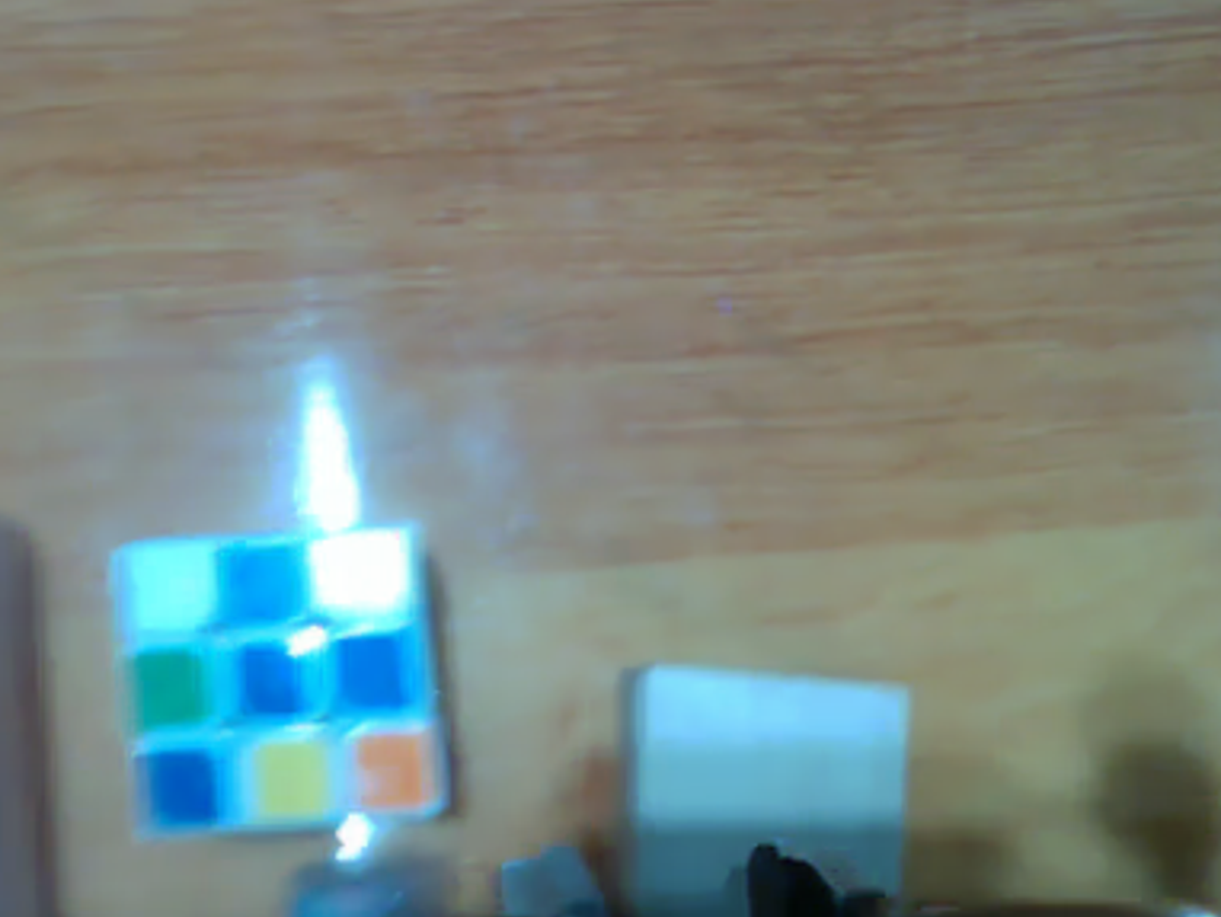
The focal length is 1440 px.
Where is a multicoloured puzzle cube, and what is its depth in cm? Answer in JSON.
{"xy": [266, 621], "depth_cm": 26.7}
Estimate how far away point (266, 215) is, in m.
0.328
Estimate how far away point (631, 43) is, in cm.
32.8
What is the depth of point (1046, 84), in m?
0.325
